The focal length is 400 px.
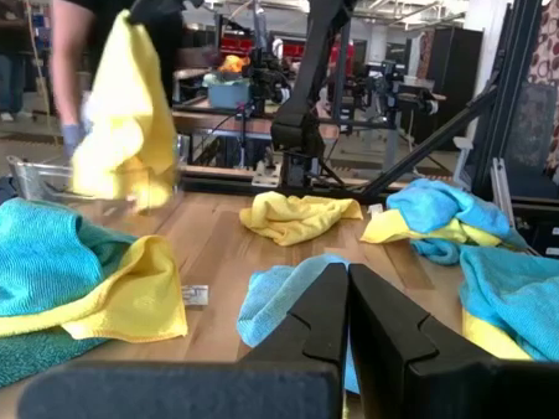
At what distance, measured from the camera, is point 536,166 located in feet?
9.994

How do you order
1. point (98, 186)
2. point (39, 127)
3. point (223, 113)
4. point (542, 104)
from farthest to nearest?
point (39, 127)
point (542, 104)
point (223, 113)
point (98, 186)

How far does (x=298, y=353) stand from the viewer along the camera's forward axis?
0.198 feet

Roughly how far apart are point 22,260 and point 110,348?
0.102 m

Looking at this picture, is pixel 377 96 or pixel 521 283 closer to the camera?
pixel 521 283

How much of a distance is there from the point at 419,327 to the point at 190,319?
361mm

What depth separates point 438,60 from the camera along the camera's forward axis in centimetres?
401.3

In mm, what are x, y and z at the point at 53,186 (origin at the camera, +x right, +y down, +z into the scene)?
(-280, -28, 525)

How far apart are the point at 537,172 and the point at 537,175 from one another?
0.103m

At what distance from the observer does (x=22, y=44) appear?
4.530 meters

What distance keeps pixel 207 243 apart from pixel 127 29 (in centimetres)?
28.7

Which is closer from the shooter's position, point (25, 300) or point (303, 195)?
point (25, 300)

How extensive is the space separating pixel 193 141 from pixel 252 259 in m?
1.504

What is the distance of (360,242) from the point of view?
1.941 ft

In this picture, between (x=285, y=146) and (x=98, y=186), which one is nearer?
(x=98, y=186)

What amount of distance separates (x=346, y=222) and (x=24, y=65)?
516.5 cm

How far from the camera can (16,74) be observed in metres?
4.622

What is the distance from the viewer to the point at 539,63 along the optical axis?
313.9 centimetres

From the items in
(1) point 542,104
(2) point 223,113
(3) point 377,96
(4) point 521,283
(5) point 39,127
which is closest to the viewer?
(4) point 521,283

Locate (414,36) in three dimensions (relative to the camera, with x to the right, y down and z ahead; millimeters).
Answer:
(1422, -1816, 4112)

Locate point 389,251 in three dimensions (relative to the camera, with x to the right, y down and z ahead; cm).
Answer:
(16.0, 6.0, 56.8)

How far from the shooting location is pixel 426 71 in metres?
4.123

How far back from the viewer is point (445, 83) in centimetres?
398.9
